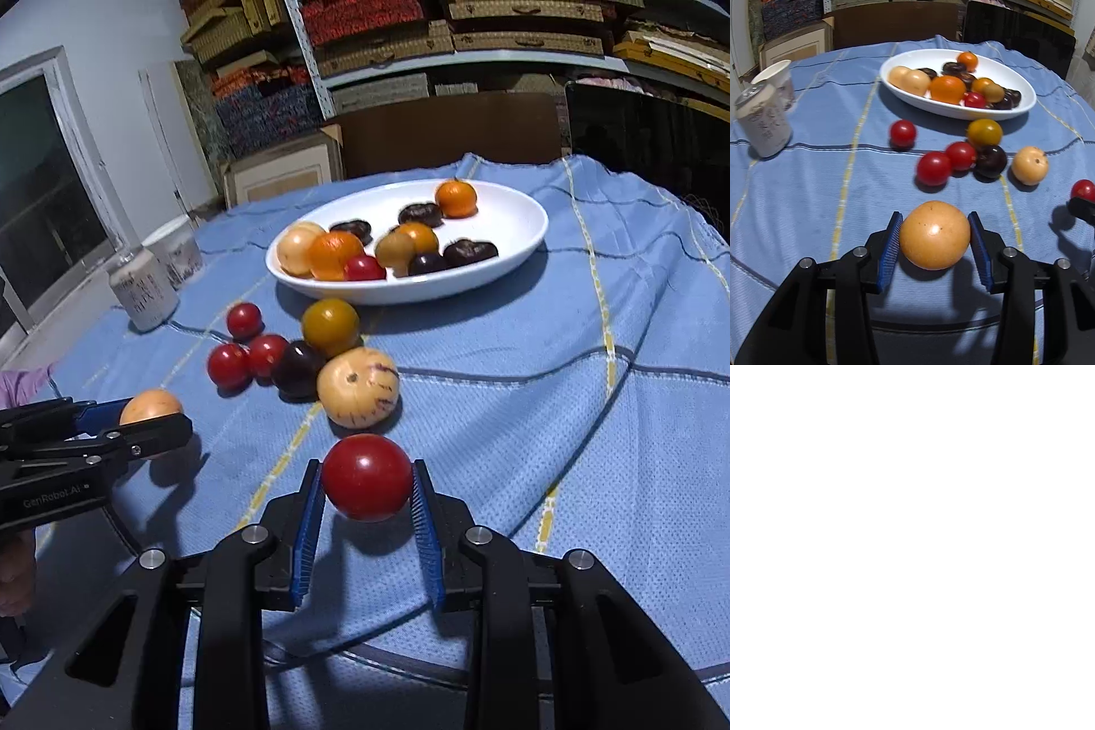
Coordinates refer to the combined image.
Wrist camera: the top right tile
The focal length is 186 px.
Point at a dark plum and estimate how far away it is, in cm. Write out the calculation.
Position in the image: (991, 161)
Opposite edges: (987, 179), (994, 145)
Span in pixels = √((994 − 987)² + (179 − 145)²) = 35 px
Actual span ≈ 3.3 cm
Distance = focal length × actual span / span in pixels = 186 × 3.3 / 35 = 17.5 cm
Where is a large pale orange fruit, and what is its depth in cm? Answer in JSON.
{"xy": [935, 235], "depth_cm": 9.4}
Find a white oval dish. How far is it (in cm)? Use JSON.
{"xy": [1023, 87], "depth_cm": 28.3}
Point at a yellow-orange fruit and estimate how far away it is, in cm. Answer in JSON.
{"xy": [984, 132], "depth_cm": 18.1}
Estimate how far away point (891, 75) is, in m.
0.230
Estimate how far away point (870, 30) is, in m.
0.887
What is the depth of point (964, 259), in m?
0.133
